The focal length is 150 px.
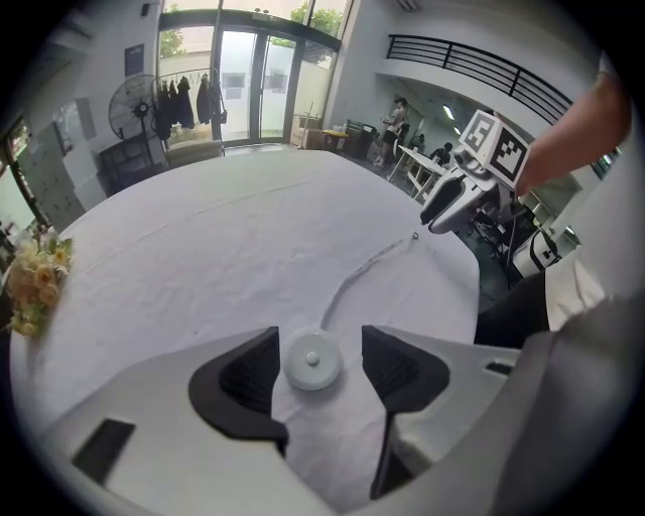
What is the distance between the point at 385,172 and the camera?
322.3 cm

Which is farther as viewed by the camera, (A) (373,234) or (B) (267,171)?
(B) (267,171)

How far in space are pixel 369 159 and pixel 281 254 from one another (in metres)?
4.635

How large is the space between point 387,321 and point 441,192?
0.229 metres

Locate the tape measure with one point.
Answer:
(312, 362)

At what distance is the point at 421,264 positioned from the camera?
22.9 centimetres

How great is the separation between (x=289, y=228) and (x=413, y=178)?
2.335 meters

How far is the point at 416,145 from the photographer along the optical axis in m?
4.414

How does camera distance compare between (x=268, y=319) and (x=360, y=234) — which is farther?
(x=360, y=234)

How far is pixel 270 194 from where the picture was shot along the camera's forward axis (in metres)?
0.268

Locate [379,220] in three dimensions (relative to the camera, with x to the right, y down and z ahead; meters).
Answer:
(0.116, -0.069, 0.285)

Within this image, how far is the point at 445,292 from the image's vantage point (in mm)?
200

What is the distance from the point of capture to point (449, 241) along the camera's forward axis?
12.05 inches

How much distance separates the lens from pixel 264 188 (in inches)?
10.87

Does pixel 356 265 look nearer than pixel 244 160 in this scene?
Yes

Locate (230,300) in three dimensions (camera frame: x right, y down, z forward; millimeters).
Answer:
(-93, 47, 139)

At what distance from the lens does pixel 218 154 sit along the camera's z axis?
232.1cm

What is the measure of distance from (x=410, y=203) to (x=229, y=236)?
44.6 centimetres
